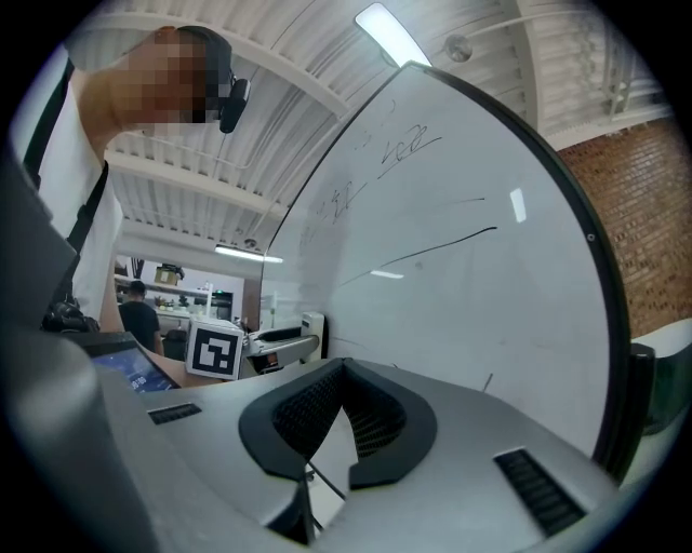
> Distance from camera to the surface at (386, 125): does it exceed 10 centimeters?
(a) Yes
(b) No
(a)
> Distance from camera to the surface at (290, 264): does it exceed 100 centimeters?
(a) Yes
(b) No
(b)
> Distance from camera to the surface at (364, 220): does it exceed 53 centimeters?
(a) No
(b) Yes
(a)
> Distance from camera to the surface at (373, 190): does it exceed 10 centimeters?
(a) No
(b) Yes
(b)
> Distance from camera to the surface at (407, 158): does it exceed 37 centimeters?
(a) Yes
(b) No
(b)
> Distance from camera to the surface at (356, 296): does it exceed 30 centimeters?
(a) Yes
(b) No
(b)
> In this picture, how far from the camera is the surface at (465, 335)?
(a) 34 centimeters
(b) 21 centimeters
(c) 57 centimeters
(d) 13 centimeters
(d)
